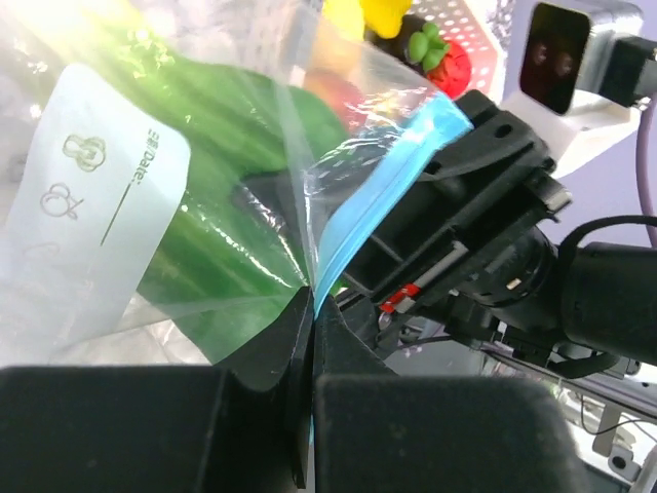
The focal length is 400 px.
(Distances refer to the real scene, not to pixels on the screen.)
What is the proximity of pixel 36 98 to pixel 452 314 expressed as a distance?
0.497 meters

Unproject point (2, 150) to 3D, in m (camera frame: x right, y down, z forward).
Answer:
(-0.178, -0.055, 0.216)

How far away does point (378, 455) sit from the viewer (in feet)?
0.098

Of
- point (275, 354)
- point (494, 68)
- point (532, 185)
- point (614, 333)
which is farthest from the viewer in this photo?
point (494, 68)

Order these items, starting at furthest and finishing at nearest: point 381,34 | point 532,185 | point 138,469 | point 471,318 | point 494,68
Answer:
point 471,318, point 494,68, point 381,34, point 532,185, point 138,469

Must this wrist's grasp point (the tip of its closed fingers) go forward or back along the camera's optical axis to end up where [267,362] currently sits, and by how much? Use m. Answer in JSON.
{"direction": "back", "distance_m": 0.068}

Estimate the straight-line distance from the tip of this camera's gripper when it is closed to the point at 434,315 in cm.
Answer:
46.2

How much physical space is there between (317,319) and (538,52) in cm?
16.8

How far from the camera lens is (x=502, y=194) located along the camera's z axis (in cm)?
17.0

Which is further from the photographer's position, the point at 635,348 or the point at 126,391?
the point at 635,348

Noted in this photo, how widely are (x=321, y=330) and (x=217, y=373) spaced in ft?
0.220

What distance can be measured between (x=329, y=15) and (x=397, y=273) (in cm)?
19.9

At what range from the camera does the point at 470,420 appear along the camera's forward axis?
1.26 inches

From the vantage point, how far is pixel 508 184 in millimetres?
166

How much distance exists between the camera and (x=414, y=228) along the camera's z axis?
182 millimetres

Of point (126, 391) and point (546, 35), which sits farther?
point (546, 35)

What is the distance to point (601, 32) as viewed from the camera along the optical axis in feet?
0.521

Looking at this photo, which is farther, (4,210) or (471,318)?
(471,318)

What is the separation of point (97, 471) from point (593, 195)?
812mm

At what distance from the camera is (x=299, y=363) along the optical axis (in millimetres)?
83

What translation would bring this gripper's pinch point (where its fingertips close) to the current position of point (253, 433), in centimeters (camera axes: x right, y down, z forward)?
(-0.4, 0.4, -9.8)

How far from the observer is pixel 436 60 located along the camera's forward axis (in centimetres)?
39.0

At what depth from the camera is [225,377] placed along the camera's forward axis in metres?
0.038

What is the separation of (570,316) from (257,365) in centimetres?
18.9

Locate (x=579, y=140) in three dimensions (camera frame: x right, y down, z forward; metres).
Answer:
(0.107, -0.048, 0.171)

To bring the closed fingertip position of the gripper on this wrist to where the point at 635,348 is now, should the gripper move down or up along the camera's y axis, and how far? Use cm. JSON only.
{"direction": "down", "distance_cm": 2.6}

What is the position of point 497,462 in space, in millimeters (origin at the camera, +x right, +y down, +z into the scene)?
(12, 16, 30)
